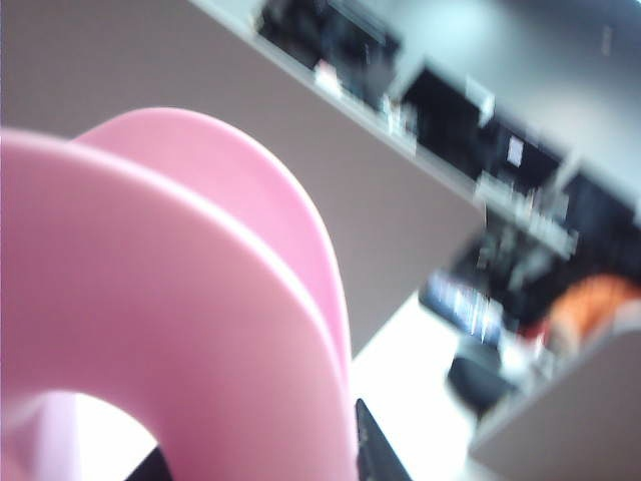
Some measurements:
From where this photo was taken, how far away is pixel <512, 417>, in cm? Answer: 58.9 centimeters.
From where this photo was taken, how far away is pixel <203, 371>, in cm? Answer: 7.4 centimeters.
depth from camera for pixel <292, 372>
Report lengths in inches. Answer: 2.9 inches.
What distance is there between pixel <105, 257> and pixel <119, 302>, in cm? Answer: 0.7 centimeters.
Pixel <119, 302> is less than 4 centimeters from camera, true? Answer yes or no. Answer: No.
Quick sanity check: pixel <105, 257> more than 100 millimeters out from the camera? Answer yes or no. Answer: No.
